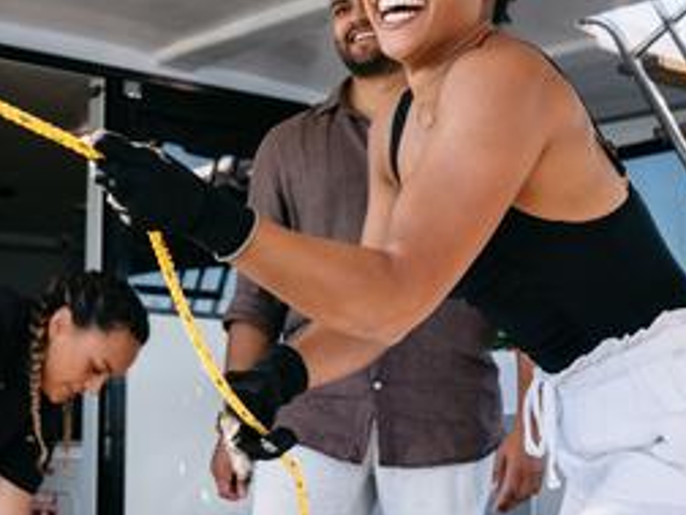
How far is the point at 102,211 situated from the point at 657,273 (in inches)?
162

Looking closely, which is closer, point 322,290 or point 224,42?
point 322,290

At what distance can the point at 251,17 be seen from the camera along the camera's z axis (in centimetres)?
546

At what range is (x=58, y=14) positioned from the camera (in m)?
5.40

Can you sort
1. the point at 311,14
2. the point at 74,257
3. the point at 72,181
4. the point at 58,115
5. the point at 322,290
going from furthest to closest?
the point at 74,257, the point at 72,181, the point at 58,115, the point at 311,14, the point at 322,290

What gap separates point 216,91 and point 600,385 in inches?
184

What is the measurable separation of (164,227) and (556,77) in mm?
496

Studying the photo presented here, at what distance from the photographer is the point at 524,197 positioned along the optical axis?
1658 mm

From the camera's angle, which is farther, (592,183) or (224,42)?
(224,42)

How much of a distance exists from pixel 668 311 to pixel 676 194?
513cm

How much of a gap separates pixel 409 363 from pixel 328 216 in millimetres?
351

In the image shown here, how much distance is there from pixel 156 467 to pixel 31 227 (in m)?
5.02

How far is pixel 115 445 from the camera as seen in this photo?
18.1 feet

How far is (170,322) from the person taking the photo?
5821mm

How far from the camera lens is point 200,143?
6141mm

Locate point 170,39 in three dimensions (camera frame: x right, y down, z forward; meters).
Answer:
(-0.68, -0.87, 5.79)

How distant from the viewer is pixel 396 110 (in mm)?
1933

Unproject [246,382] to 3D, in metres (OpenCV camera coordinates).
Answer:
(-0.12, 0.16, 1.90)

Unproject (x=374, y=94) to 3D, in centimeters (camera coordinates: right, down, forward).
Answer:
(7, -35, 317)

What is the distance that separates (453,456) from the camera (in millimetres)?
3021

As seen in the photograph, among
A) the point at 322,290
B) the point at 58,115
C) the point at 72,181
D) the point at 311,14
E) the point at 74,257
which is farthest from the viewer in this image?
the point at 74,257

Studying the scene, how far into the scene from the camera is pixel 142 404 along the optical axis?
18.5ft

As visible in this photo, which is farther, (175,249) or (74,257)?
(74,257)
